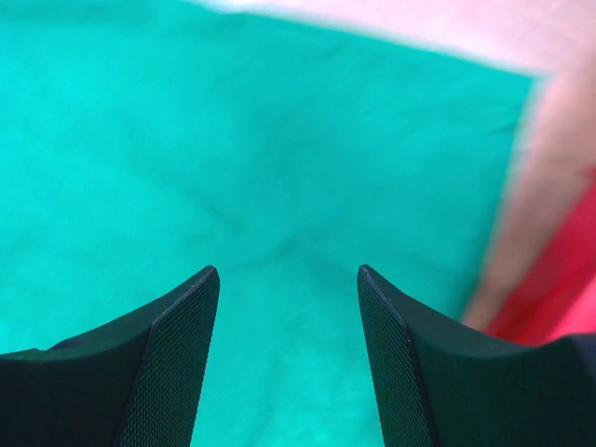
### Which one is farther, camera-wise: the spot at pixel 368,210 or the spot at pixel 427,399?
The spot at pixel 368,210.

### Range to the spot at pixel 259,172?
0.232 m.

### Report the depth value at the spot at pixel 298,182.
0.230 m.

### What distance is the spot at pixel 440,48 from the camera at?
0.206 m.

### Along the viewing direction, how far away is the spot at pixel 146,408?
0.080 m.

